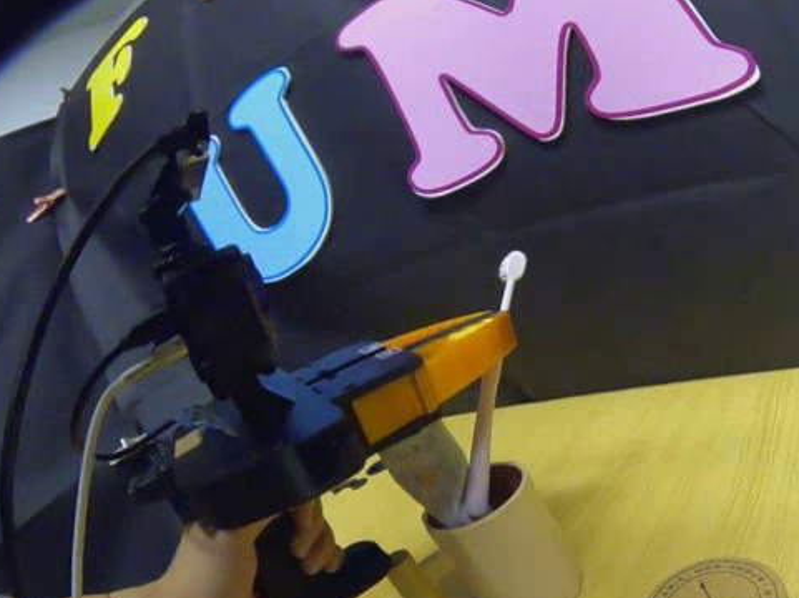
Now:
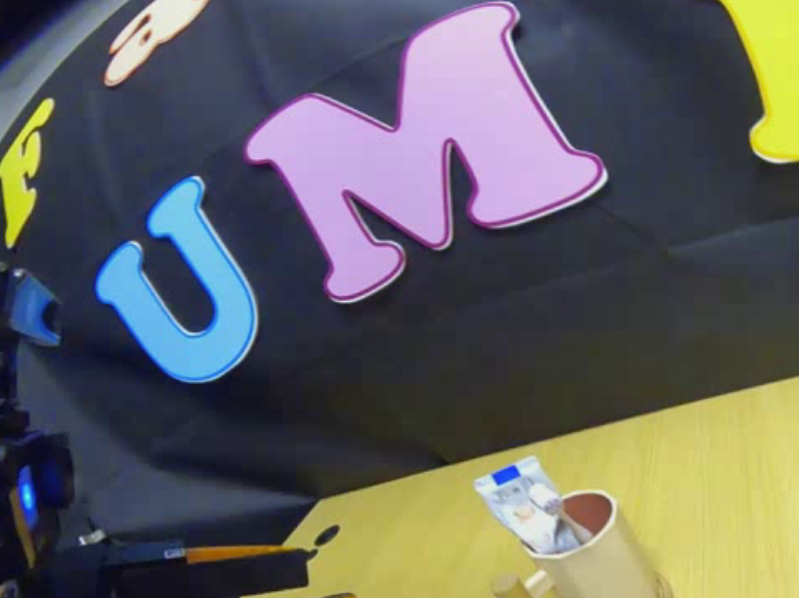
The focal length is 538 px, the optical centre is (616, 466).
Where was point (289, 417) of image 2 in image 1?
[357, 332]
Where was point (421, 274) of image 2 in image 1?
[522, 168]
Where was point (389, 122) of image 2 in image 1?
[500, 6]
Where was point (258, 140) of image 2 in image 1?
[352, 28]
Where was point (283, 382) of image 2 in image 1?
[351, 288]
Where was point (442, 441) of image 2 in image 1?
[527, 373]
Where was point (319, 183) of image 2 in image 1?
[414, 67]
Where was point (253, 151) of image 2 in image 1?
[345, 39]
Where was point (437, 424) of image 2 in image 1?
[522, 355]
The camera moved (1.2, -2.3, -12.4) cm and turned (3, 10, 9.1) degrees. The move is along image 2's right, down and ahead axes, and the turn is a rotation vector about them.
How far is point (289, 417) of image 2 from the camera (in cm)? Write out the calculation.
Match in image 1: (357, 332)
Lens distortion: too large to triangulate
Depth by eye: about 71.2 cm
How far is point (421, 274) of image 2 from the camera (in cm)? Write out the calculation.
Match in image 1: (522, 168)
Lens distortion: too large to triangulate
Depth by eye: about 54.9 cm
